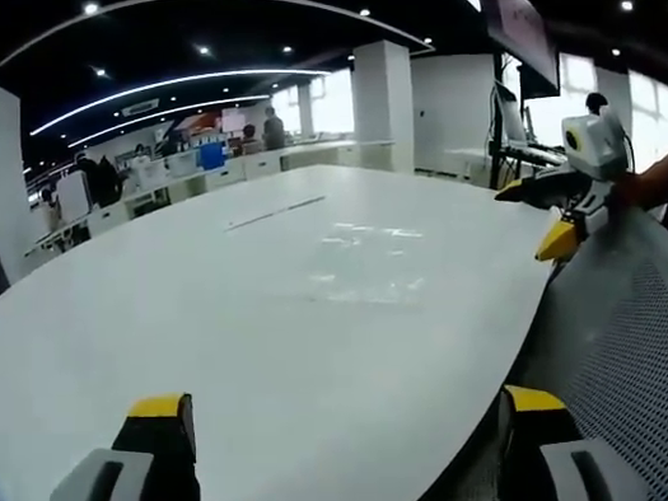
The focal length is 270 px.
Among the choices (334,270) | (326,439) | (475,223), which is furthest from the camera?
(475,223)

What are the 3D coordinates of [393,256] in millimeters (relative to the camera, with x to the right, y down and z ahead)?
(84, 8, 375)

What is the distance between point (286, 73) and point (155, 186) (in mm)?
4675

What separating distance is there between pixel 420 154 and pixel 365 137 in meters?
1.219

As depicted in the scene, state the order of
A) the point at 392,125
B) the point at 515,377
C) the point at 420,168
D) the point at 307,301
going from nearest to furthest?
the point at 515,377
the point at 307,301
the point at 392,125
the point at 420,168

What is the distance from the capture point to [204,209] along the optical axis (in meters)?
0.786

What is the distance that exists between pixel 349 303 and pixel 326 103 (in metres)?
5.923

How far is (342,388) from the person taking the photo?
0.608 ft

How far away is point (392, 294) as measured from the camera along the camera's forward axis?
0.292m

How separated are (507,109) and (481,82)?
4.178 meters

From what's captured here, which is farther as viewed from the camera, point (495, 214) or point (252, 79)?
point (252, 79)

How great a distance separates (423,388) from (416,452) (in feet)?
0.179

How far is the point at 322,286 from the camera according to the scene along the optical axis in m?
0.319

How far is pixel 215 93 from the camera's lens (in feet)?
16.729

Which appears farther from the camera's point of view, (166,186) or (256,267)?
(166,186)

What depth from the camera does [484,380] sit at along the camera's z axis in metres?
0.169

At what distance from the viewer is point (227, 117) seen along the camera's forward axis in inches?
205.05

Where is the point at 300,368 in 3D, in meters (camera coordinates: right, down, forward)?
(-0.028, 0.097, 0.208)

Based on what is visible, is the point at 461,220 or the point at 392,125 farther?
the point at 392,125

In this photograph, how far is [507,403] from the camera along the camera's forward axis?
0.240ft

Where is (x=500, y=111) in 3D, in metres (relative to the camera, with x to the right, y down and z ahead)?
(0.595, -0.523, 0.747)

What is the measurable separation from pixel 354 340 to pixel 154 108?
6439 mm

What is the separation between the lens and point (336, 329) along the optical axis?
0.816 feet
